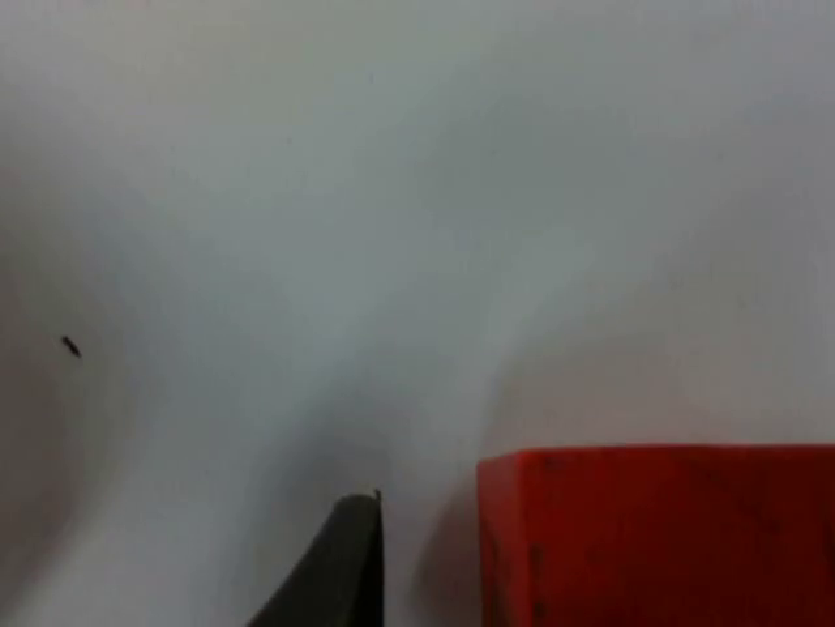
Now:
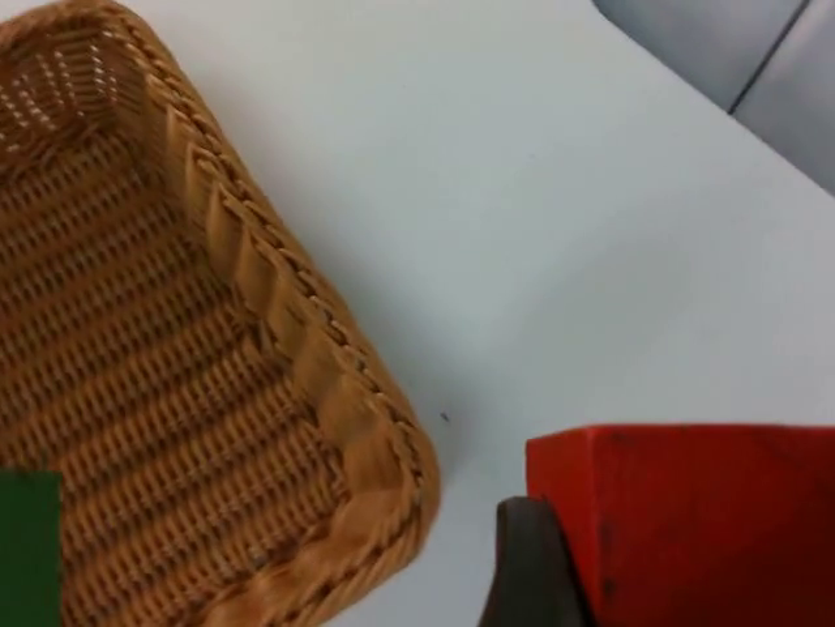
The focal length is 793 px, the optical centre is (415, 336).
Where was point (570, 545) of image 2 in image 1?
on the gripper
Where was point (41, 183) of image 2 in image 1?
out of view
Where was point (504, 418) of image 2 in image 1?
[227, 330]
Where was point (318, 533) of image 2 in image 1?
out of view
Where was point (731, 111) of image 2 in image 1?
out of view
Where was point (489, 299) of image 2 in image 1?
[164, 46]
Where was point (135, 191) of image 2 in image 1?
out of view
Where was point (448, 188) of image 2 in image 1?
out of view
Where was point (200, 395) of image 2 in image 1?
out of view
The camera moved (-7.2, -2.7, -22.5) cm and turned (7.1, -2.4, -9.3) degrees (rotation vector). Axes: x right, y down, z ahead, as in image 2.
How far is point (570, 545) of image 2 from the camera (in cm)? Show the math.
Same point in image 1: it moves with the camera, so can't triangulate
Depth ≈ 9.9 cm
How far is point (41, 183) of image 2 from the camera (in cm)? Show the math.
Same point in image 1: out of view, so can't triangulate
Depth ≈ 39.5 cm
